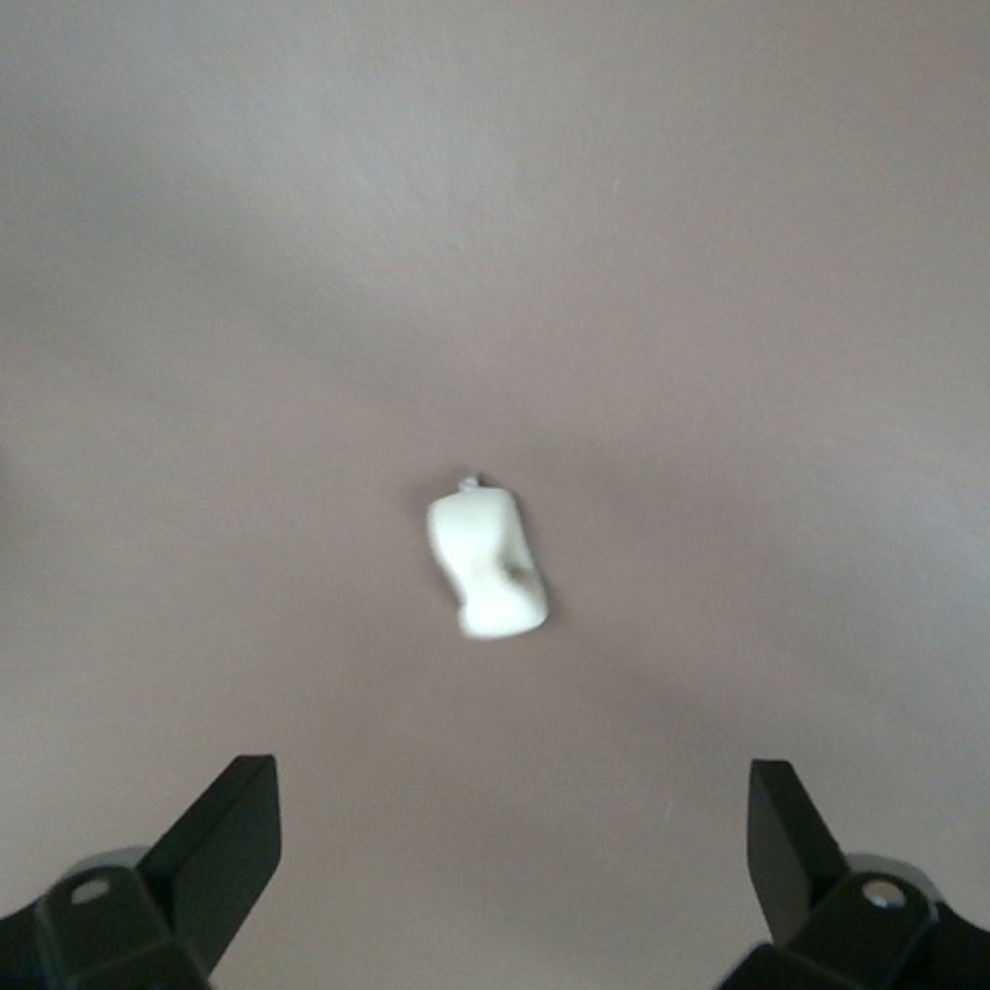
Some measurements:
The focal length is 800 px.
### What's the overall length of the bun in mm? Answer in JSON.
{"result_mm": 70}

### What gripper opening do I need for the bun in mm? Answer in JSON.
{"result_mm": 39}

